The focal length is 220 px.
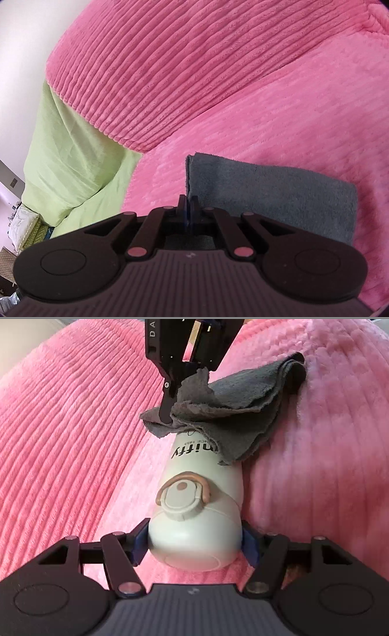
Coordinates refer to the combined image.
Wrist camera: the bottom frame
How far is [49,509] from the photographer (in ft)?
1.20

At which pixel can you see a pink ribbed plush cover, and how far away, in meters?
(49,429), 0.379 meters

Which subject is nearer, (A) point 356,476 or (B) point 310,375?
(A) point 356,476

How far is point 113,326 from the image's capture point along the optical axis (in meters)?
0.51

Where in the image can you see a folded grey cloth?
[232,405]

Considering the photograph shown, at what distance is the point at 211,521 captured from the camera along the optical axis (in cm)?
12.0

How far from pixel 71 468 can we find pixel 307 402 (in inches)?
16.85

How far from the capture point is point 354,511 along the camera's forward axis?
0.11 metres

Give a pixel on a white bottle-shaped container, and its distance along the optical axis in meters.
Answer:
(203, 487), 0.127 meters

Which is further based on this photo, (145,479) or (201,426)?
(145,479)

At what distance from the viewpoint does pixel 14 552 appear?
304 millimetres

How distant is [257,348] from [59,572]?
46.1 cm

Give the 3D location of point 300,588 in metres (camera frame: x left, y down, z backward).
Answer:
(-0.034, 0.035, -0.058)

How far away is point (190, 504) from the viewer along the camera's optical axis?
0.12 metres

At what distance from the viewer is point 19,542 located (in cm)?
31.4

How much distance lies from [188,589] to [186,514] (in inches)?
2.30

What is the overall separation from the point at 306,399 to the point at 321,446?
7.0cm

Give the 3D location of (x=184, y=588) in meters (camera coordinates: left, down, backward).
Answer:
(0.003, 0.035, -0.062)

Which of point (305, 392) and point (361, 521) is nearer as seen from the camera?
point (361, 521)

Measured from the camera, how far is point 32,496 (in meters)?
0.34
